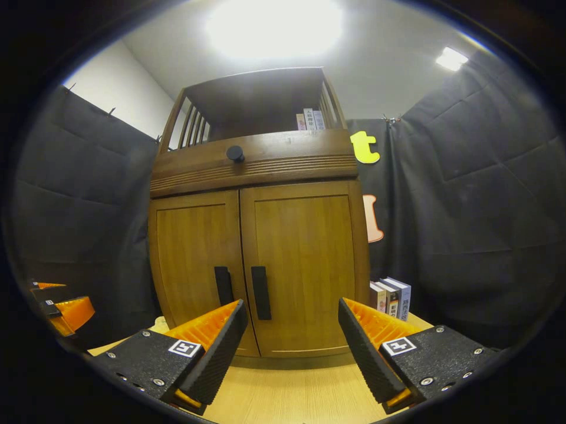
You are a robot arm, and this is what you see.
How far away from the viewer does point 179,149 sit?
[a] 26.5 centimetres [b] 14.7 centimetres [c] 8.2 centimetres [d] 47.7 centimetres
[d]

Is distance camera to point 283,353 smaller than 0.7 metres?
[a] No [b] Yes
[b]

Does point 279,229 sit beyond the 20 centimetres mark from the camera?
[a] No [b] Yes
[b]

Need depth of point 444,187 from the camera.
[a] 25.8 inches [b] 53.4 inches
[a]

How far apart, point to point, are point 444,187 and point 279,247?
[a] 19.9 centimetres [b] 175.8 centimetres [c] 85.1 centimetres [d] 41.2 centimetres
[c]

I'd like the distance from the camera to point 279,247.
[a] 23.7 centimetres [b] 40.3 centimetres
[b]

